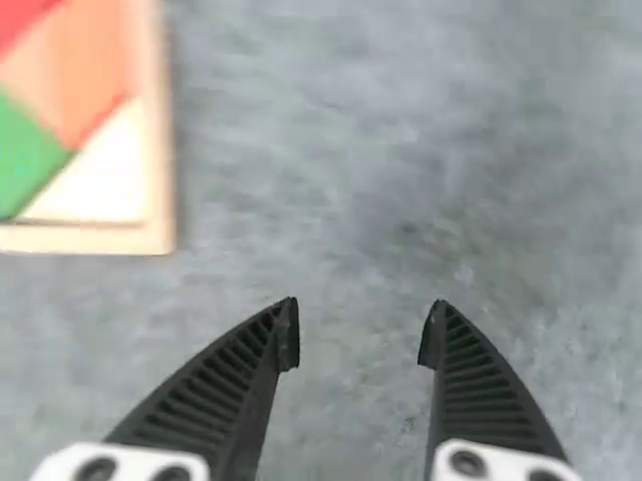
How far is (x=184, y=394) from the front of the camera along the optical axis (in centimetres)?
9.0

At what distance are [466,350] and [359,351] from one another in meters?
0.088

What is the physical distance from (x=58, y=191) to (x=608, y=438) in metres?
0.258

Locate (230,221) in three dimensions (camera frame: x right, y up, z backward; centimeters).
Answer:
(-4.0, 0.8, -18.0)

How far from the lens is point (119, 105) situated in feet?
0.555

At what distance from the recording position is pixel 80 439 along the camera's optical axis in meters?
0.185

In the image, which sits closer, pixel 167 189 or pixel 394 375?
pixel 167 189

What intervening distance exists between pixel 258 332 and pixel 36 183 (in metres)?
0.109

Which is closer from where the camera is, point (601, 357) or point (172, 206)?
point (172, 206)

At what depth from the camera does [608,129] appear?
19.1cm

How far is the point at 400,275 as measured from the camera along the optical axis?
18.9 centimetres

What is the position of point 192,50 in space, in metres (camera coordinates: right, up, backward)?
(-0.053, 0.072, -0.172)

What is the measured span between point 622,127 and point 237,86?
161mm

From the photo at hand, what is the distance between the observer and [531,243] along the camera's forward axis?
0.639 feet

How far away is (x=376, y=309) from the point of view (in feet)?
0.622

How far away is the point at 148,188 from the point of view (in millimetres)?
169

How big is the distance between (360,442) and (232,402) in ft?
0.403

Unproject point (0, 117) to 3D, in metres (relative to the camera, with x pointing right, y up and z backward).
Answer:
(-0.117, 0.044, -0.159)

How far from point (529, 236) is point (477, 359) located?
107 millimetres

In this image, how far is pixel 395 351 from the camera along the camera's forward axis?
19.3 centimetres

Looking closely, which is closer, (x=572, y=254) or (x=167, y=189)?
(x=167, y=189)
